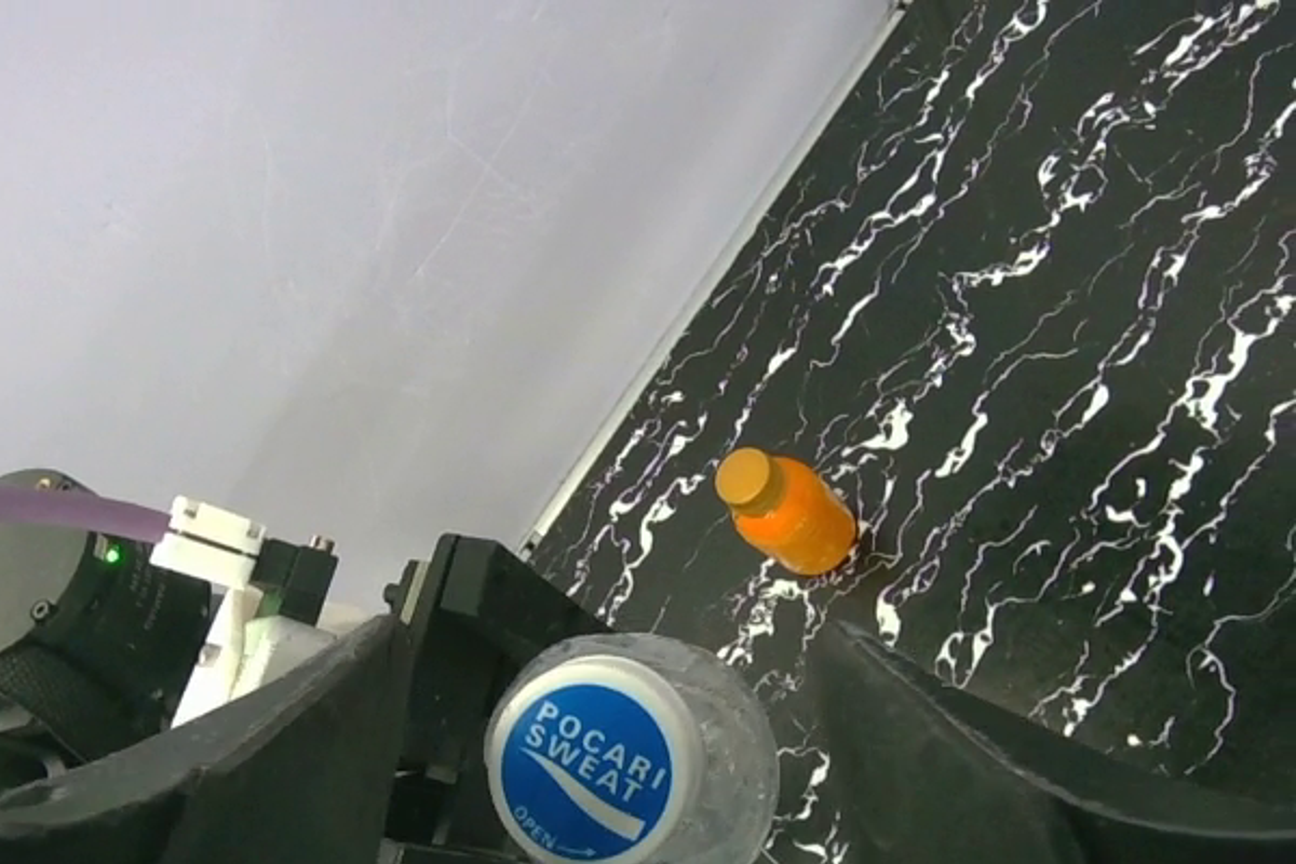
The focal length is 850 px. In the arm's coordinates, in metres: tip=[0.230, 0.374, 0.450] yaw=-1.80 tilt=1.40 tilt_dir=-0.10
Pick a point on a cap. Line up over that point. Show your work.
Cap: pixel (592, 750)
Going straight down, the gripper lands at: (681, 673)
Error right in the picture: about 0.013 m (as if seen from straight overhead; perspective puts the point's pixel left of the landing spot)
Error up in the picture: about -0.026 m
Picture right, in the arm's axes = (cos(yaw), sin(yaw)) = (cos(-1.80), sin(-1.80)) = (-0.227, -0.974)
Picture up, in the arm's axes = (-sin(yaw), cos(yaw)) = (0.974, -0.227)
Move = error right * picture right + error up * picture up = 0.013 * (-0.227, -0.974) + (-0.026) * (0.974, -0.227) = (-0.028, -0.007) m
Goal = tip + move = (0.230, 0.374) + (-0.028, -0.007) = (0.202, 0.367) m
Distance to move = sqrt((-0.028)^2 + (-0.007)^2) = 0.029 m
Already lined up (within 0.02 m)? 0.029 >= 0.02, so no
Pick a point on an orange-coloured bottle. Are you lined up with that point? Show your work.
Orange-coloured bottle: pixel (785, 508)
Going straight down, the gripper lands at: (681, 673)
Error right in the picture: about -0.110 m (as if seen from straight overhead; perspective puts the point's pixel right of the landing spot)
Error up in the picture: about 0.209 m
Picture right, in the arm's axes = (cos(yaw), sin(yaw)) = (cos(-1.80), sin(-1.80)) = (-0.227, -0.974)
Picture up, in the arm's axes = (-sin(yaw), cos(yaw)) = (0.974, -0.227)
Move = error right * picture right + error up * picture up = -0.110 * (-0.227, -0.974) + 0.209 * (0.974, -0.227) = (0.229, 0.060) m
Goal = tip + move = (0.230, 0.374) + (0.229, 0.060) = (0.459, 0.434) m
Distance to move = sqrt(0.229^2 + 0.060^2) = 0.237 m
Lined up (within 0.02 m)? 0.237 >= 0.02, so no
